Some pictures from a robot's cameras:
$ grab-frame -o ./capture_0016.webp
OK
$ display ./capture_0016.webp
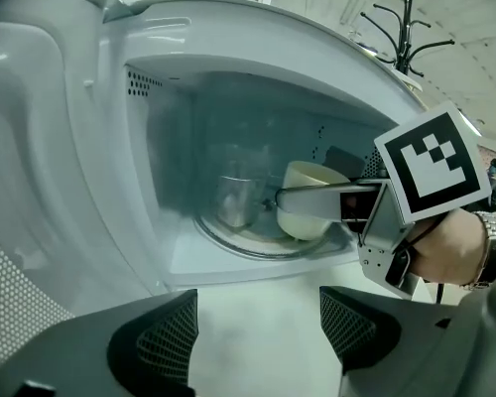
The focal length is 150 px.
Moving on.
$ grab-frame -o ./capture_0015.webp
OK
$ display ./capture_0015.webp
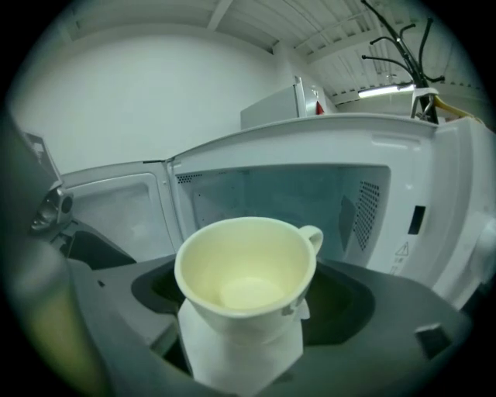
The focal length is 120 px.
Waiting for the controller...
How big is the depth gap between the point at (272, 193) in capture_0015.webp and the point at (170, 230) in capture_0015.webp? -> 178 mm
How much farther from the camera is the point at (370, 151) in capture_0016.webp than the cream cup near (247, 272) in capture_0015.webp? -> 95 mm
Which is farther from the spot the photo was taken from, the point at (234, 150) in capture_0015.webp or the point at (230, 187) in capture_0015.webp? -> the point at (230, 187) in capture_0015.webp
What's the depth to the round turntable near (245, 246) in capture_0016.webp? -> 175 mm
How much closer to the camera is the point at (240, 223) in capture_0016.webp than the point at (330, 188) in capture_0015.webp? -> 70 mm
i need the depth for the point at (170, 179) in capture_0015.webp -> 196 mm
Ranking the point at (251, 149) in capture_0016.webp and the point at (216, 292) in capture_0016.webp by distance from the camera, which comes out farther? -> the point at (251, 149) in capture_0016.webp
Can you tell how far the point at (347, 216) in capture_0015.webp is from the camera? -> 154 mm
